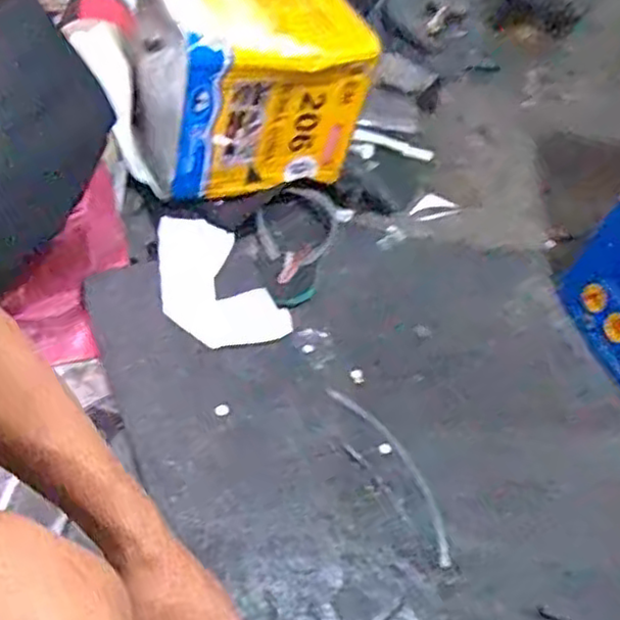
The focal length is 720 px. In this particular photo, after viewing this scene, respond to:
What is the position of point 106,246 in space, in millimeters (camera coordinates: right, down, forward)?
(-249, -77, 855)

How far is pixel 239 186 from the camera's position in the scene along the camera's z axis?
3.215 feet

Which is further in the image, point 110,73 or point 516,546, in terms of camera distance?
point 110,73

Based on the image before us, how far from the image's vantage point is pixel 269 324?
87.1 cm

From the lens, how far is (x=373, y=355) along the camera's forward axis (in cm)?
90.8

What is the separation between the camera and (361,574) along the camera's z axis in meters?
0.73

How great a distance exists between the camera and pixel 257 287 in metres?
0.90

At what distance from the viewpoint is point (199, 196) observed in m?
0.96

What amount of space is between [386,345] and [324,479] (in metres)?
0.22

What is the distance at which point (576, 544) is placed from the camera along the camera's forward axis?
842 mm

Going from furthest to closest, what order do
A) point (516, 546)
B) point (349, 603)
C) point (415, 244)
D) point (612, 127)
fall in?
1. point (612, 127)
2. point (415, 244)
3. point (516, 546)
4. point (349, 603)

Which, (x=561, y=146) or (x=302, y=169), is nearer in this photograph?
(x=302, y=169)

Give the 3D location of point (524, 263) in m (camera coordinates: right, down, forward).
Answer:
(0.305, -0.069, 1.096)

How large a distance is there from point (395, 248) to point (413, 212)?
9.8 cm

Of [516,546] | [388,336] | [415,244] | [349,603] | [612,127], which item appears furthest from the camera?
[612,127]

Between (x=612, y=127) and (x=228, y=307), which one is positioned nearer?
(x=228, y=307)

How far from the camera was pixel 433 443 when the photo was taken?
86.3 centimetres

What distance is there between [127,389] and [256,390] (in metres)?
0.14

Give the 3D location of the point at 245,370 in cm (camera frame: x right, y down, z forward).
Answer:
(-7.5, 6.8, 82.5)

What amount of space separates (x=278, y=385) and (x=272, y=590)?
0.22 m

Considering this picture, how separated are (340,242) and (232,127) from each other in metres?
0.22

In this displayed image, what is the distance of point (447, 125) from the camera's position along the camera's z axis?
4.242 feet

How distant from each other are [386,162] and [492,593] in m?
0.66
